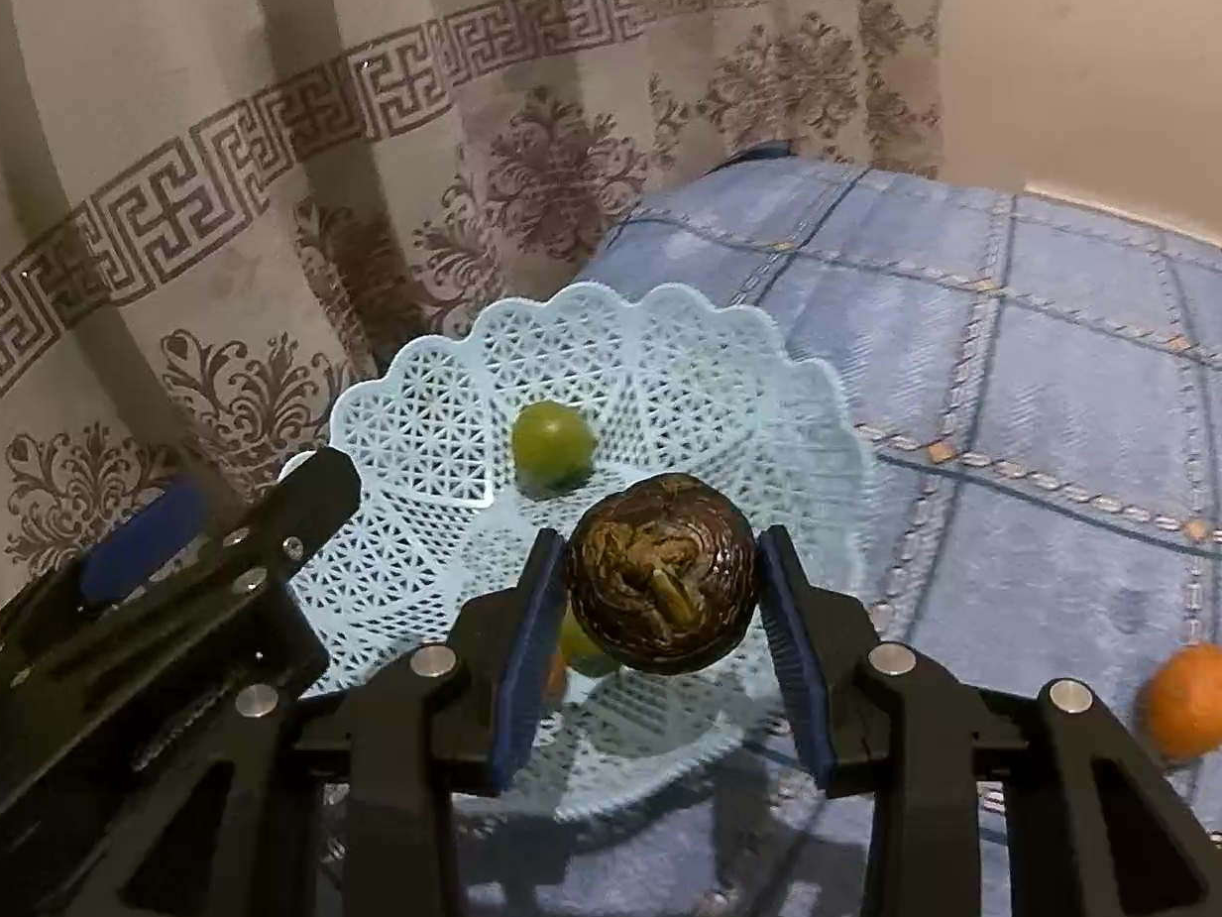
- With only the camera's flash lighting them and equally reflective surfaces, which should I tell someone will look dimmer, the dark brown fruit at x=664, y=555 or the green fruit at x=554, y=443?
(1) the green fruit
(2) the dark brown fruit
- 1
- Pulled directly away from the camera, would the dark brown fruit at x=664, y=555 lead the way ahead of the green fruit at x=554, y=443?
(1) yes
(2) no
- 2
